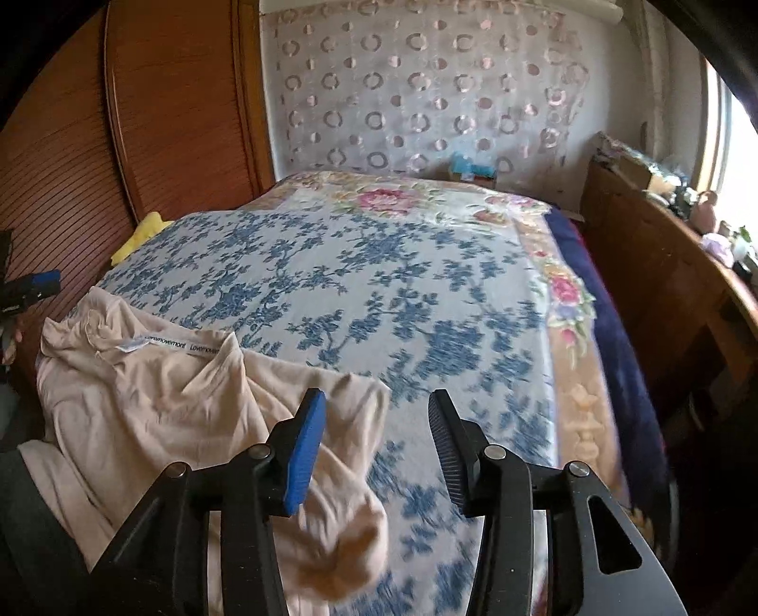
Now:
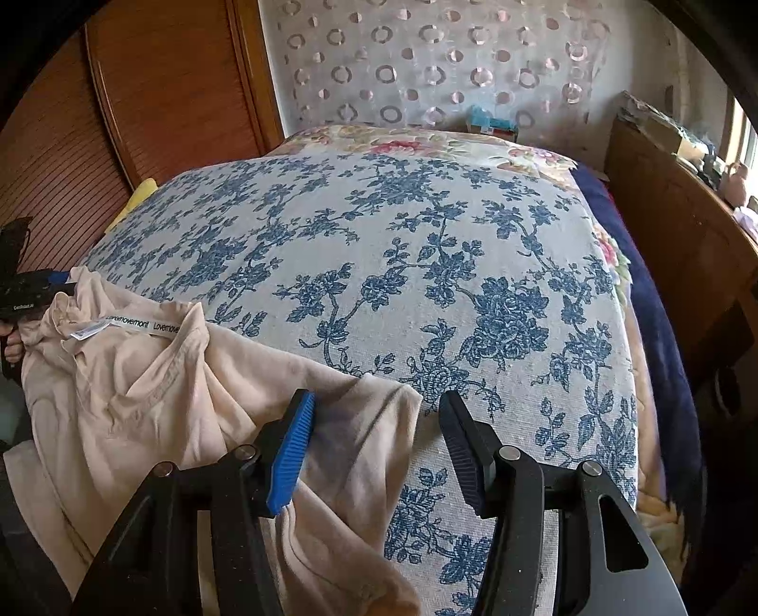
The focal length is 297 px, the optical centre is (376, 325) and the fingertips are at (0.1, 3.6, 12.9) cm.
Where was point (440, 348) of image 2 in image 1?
[401, 368]
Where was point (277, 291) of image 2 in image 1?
[288, 327]
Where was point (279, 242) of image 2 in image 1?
[287, 291]
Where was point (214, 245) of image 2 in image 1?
[233, 288]
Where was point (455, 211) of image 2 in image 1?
[420, 270]
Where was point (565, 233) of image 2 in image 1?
[507, 284]
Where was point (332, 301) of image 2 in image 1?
[328, 336]
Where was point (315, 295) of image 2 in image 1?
[316, 331]
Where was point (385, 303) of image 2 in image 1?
[365, 338]
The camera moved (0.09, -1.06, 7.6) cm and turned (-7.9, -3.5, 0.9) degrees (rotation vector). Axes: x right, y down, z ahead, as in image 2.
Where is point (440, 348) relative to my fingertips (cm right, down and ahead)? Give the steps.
Match in image 1: (401, 368)
Lens distortion: small
Corrected for the turn = (401, 368) rotated by (7.9, 3.5, -0.9) degrees = (419, 326)
Parallax in y = 326 − 348 = -22 px
Pixels from centre = 326 − 325 = 1 px
Depth = (focal length × move down − pixels from centre × move ahead) / parallax = (297 × (-1.06) − 1 × 7.6) / (-22) = (-314.82 − 7.6) / (-22) = -322.42 / (-22) = 14.7 cm
Right of the camera = (x − centre x) × depth / focal length = (440 − 376) × 14.7 / 297 = 3.2 cm
Down from the camera = (y − centre y) × depth / focal length = (348 − 325) × 14.7 / 297 = 1.1 cm
From the fingertips = (right, down, depth) − fingertips = (3.2, 1.1, 14.7) − (0.1, 3.6, 12.9) = (3.1, -2.5, 1.8) cm
Between the fingers? no
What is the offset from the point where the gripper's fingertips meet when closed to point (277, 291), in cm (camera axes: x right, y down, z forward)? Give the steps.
Match in image 1: (288, 327)
Lens distortion: small
Corrected for the turn = (288, 327) rotated by (7.9, 3.5, -0.9) degrees = (307, 287)
Parallax in x = 307 − 277 = 30 px
Pixels from centre = 307 − 376 = -69 px
Depth = (focal length × move right − pixels from centre × move ahead) / parallax = (297 × 0.09 − (-69) × 7.6) / 30 = (26.73 − (-524.4)) / 30 = 551.13 / 30 = 18.4 cm
Right of the camera ≈ -6.4 cm
Down from the camera ≈ -2.2 cm
From the fingertips = (right, down, depth) − fingertips = (-6.4, -2.2, 18.4) − (0.1, 3.6, 12.9) = (-6.5, -5.8, 5.5) cm
Between the fingers? no
